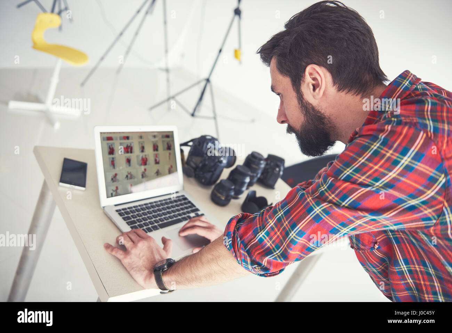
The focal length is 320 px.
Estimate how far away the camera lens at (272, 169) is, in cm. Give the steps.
Opposite edges: (277, 155), (266, 187)
Actual size across the view ≈ 15.5 cm
Size in pixels = √((277 - 266)² + (187 - 155)²) = 34 px
Distance from the camera = focal length · actual size / size in pixels = 320 · 15.5 / 34 = 145.9 cm
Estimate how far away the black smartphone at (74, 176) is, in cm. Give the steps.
Opposite edges: (77, 160), (71, 188)
Actual size across the view ≈ 9.9 cm
Size in pixels = √((77 - 71)² + (188 - 160)²) = 29 px
Distance from the camera = focal length · actual size / size in pixels = 320 · 9.9 / 29 = 109.2 cm
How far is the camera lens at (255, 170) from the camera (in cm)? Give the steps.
Opposite edges: (262, 155), (247, 187)
Actual size across the view ≈ 15.5 cm
Size in pixels = √((262 - 247)² + (187 - 155)²) = 35 px
Distance from the camera = focal length · actual size / size in pixels = 320 · 15.5 / 35 = 141.7 cm
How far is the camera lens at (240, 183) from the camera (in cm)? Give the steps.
Opposite edges: (248, 168), (233, 198)
Actual size across the view ≈ 13.6 cm
Size in pixels = √((248 - 233)² + (198 - 168)²) = 34 px
Distance from the camera = focal length · actual size / size in pixels = 320 · 13.6 / 34 = 128.0 cm
